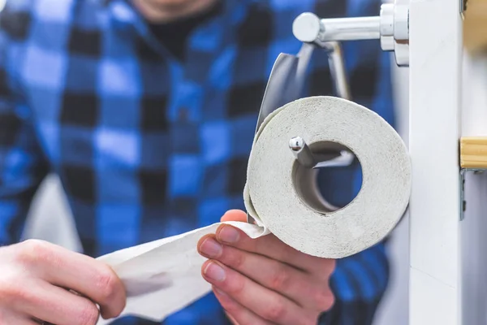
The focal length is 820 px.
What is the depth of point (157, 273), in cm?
64.7
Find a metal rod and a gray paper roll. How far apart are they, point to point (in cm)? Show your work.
Metal rod: pixel (335, 28), depth: about 55.8 cm
Gray paper roll: pixel (282, 204), depth: about 53.8 cm
Difference across the image: about 12.5 cm
Depth difference = 55.8 - 53.8 = 2.0 cm
Distance = sqrt(difference across the image^2 + depth difference^2) = sqrt(12.5^2 + 2.0^2) = 12.7 cm
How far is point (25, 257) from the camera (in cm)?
64.4
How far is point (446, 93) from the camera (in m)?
0.51
